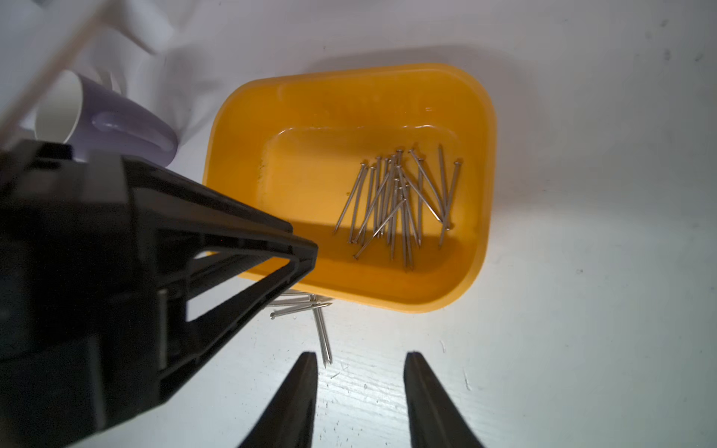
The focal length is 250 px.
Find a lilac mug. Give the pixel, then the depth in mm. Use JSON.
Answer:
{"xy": [129, 123], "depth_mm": 270}

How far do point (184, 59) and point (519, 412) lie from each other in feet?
1.755

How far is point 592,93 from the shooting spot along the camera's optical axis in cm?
20.2

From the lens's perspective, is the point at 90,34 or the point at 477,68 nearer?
the point at 477,68

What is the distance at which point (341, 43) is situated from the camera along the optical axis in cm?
27.8

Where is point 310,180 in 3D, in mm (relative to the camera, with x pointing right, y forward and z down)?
(-52, 271, -41)

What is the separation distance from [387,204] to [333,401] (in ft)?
0.608

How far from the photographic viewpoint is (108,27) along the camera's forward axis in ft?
1.361

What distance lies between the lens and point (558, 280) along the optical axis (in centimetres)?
19.8

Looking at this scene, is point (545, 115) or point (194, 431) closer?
point (545, 115)

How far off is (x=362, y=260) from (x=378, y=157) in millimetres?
96

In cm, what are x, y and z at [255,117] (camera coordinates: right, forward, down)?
(-10.7, 25.9, -9.9)

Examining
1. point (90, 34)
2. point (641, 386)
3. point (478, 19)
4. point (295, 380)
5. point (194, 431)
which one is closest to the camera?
point (295, 380)

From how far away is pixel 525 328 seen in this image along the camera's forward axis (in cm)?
20.2

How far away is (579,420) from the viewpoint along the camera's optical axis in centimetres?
18.6

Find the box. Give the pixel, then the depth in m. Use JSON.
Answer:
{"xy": [486, 194], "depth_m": 0.161}

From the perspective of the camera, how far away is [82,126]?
0.802ft

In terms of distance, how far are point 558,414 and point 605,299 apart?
0.089 m

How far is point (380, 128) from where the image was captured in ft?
0.825
